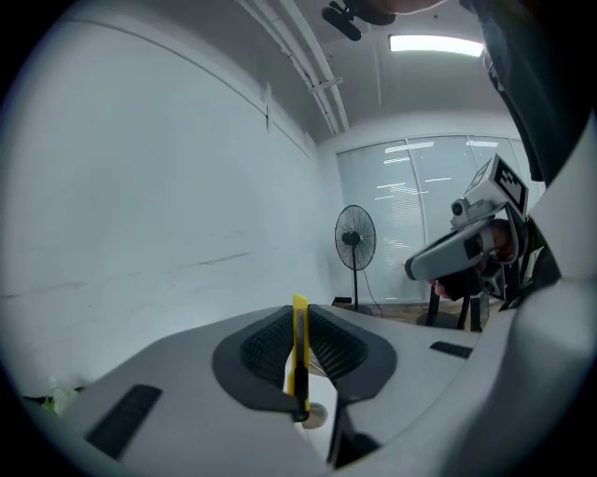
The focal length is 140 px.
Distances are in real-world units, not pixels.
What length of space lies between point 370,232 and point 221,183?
5.481ft

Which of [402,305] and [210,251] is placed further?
[402,305]

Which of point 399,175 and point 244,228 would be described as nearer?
point 244,228

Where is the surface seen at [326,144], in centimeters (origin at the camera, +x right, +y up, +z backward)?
(44.9, 149.9, -202.5)

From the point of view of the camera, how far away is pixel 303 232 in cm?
134.1

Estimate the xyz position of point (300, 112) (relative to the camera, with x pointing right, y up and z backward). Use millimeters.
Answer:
(24, 1855, -1683)

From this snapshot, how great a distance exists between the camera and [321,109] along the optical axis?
1.41 metres

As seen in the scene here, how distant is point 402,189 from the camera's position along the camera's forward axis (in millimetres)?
1632

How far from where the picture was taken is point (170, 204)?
1.290 ft

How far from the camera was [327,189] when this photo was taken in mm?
2078

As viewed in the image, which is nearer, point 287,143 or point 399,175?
point 287,143

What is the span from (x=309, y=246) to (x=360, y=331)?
1365 millimetres

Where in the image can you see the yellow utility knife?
(298,349)

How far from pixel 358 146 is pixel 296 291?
7.065 ft

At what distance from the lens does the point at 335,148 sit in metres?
1.98

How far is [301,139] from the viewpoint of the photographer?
5.211 ft

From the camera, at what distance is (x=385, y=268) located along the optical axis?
179.3cm

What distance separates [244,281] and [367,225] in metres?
1.54
